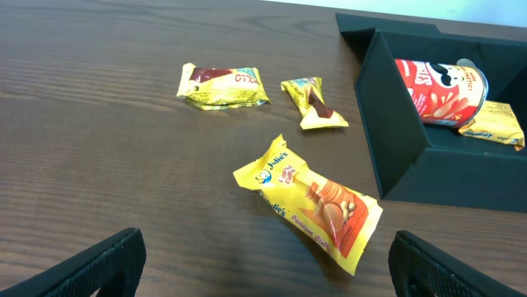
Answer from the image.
Sideways move to line up with the yellow Apollo cake packet near 216,89, please.
(A) left 54 mm (B) right 54 mm
(A)
Which way is the can near 447,87 from the fingertips, left or right, and how far?
(A) left 186 mm (B) right 186 mm
(B)
Find the distance between the yellow Apollo cake packet near 216,89 and the camera.
(A) 300 mm (B) 213 mm
(A)
What is the vertical displacement of the can near 447,87 from the gripper axis in the gripper frame? Roughly is fine.
Up 9 mm
left shift needed to align gripper with the box near 440,167?
(A) No (B) Yes
(A)
